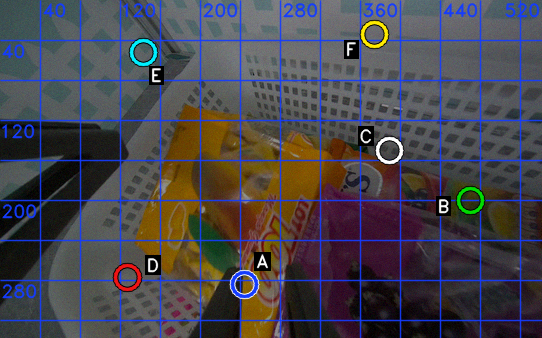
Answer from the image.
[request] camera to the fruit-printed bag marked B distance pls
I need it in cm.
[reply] 17.0 cm.
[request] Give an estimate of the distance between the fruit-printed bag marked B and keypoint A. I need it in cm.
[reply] My estimate is 18.6 cm.
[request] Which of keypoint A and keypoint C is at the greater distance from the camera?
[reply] Looks like keypoint C.
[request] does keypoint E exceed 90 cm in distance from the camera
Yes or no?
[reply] No.
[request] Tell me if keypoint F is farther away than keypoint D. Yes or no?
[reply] Yes.
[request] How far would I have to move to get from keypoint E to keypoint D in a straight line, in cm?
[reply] About 45.8 cm.
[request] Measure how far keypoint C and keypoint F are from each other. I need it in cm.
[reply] Around 12.8 cm, point to point.
